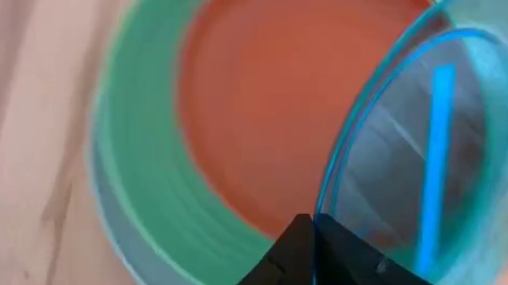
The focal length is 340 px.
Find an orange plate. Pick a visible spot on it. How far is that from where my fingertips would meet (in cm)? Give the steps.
Where the fingertips would meet: at (310, 227), depth: about 10.9 cm
Orange plate: at (293, 34), depth: about 23.0 cm
Forward = object depth - fingertip depth = 23.0 - 10.9 = 12.1 cm
Right of the fingertips: about 0.0 cm
Down from the fingertips: about -10.9 cm
Straight-line distance = sqrt(forward^2 + right^2 + down^2) = sqrt(12.1^2 + 0.0^2 + (-10.9)^2) = 16.3 cm
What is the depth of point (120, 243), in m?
0.204
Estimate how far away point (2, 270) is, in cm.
20.3
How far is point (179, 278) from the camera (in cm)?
20.9
